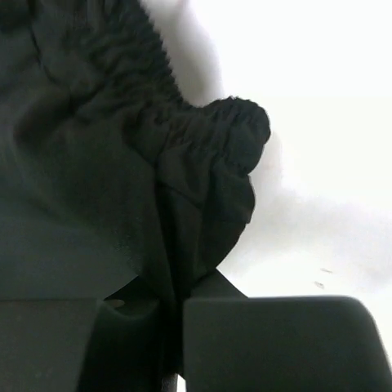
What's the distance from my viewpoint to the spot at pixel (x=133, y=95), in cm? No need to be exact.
15
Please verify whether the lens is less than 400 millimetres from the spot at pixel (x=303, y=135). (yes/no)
Yes.
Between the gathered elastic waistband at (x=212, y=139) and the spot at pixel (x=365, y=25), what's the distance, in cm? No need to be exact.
8
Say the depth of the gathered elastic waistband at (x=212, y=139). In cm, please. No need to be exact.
14
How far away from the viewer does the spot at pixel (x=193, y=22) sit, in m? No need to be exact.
0.16
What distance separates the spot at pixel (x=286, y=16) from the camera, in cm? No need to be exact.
14
